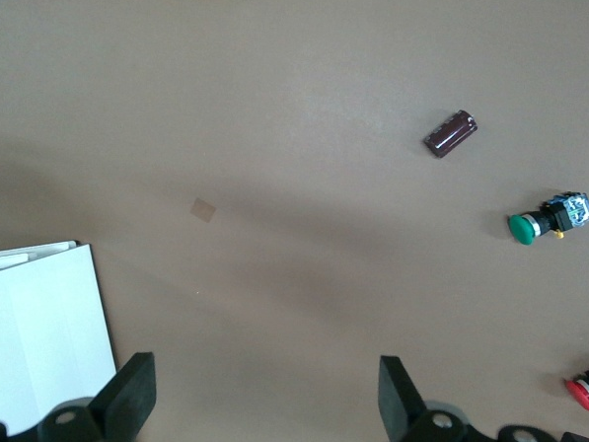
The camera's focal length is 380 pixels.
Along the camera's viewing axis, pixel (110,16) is 479 mm out.
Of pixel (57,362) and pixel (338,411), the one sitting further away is pixel (338,411).
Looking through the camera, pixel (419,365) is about 508 mm away.
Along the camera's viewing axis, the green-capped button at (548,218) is 434 mm out.
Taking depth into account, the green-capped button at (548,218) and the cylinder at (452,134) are 147 mm apart.
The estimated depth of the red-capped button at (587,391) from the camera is 461 mm.
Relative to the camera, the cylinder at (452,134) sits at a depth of 429 mm.
